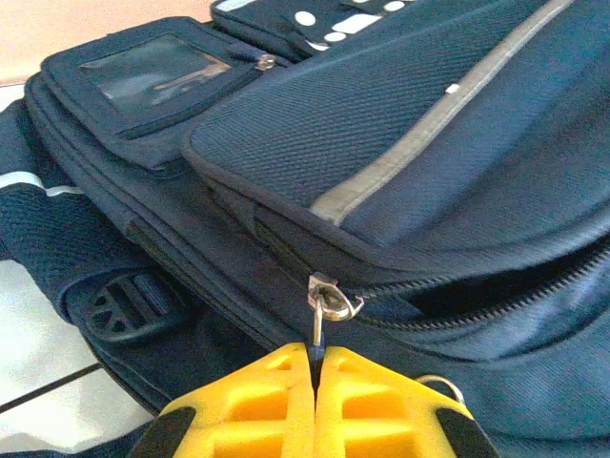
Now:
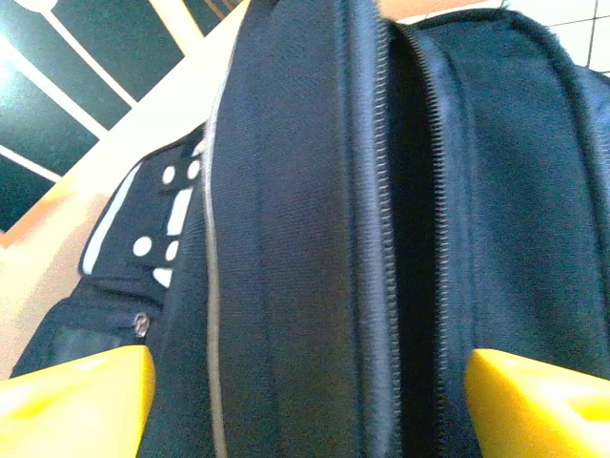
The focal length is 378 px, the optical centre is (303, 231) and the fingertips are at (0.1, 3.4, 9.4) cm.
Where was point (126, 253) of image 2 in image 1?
[287, 14]
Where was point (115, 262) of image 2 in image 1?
[267, 16]
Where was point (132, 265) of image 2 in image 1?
[284, 26]
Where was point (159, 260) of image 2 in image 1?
[317, 37]
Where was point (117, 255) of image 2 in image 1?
[276, 11]
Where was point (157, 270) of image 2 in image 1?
[310, 42]
